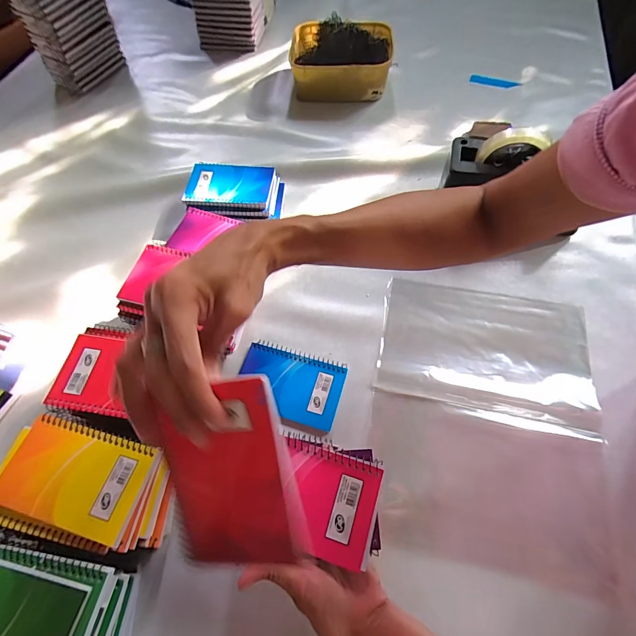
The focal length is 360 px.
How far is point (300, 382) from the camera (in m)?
0.447
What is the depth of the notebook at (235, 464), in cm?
22.1
